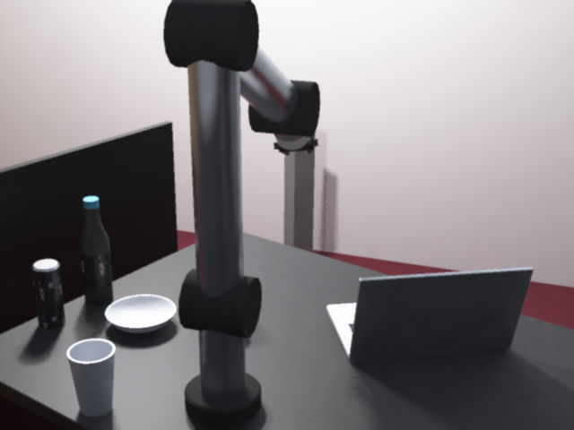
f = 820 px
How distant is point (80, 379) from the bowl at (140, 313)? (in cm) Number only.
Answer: 37
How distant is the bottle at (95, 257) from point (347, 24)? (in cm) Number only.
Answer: 225
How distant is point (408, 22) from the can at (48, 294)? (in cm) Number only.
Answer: 239
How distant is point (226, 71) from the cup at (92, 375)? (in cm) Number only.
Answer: 55
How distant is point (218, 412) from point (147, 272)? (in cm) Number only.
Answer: 63
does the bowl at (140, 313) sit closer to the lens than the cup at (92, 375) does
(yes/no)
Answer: no
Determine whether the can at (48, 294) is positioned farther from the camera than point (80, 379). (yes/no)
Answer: yes
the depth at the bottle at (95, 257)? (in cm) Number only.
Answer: 169
